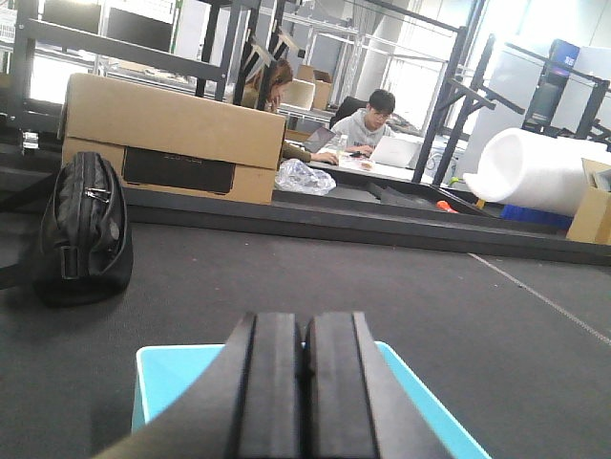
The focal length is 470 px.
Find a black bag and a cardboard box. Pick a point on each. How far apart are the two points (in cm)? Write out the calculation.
Black bag: at (84, 229), depth ≈ 66.8 cm
Cardboard box: at (167, 139), depth ≈ 99.1 cm
Difference in the image plane ≈ 17.8 cm
Depth difference = 99.1 - 66.8 = 32.3 cm
Total distance = sqrt(difference in the image plane^2 + depth difference^2) = sqrt(17.8^2 + 32.3^2) = 36.9 cm
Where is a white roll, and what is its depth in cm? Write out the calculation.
Pixel: (539, 173)
Opposite edges: (528, 207), (543, 136)
Apparent size = sqrt((543 - 528)^2 + (207 - 136)^2) = 73 px
Actual size ≈ 26.5 cm
Distance = focal length * actual size / apparent size = 470 * 26.5 / 73 = 170.6 cm
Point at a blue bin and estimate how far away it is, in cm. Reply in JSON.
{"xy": [177, 378], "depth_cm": 49.6}
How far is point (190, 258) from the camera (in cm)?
90.7
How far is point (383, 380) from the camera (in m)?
0.09
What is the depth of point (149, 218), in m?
1.05
